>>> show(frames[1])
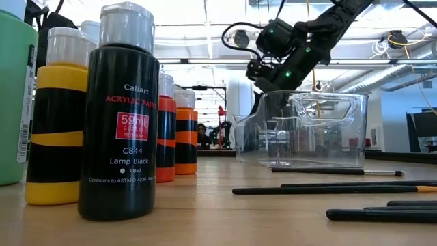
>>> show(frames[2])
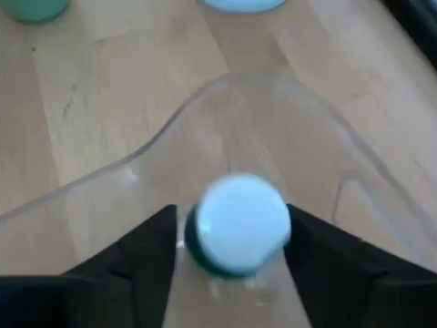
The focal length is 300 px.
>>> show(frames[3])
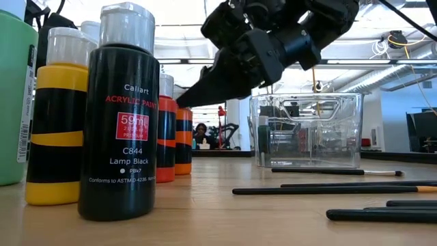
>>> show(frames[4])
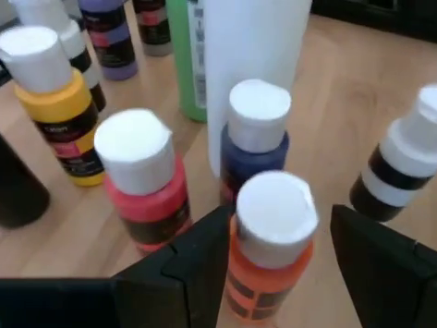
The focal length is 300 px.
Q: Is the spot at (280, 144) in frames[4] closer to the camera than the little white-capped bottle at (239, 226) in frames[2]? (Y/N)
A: N
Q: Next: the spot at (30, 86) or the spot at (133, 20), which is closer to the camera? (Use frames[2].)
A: the spot at (30, 86)
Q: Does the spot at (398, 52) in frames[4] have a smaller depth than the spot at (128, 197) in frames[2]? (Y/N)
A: N
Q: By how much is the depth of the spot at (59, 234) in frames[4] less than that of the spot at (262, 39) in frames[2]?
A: 4.7 cm
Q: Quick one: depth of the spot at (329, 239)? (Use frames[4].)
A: about 18.8 cm
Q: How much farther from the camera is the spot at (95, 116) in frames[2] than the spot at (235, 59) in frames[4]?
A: 5.8 cm
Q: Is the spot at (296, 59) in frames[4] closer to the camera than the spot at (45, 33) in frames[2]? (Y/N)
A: Y
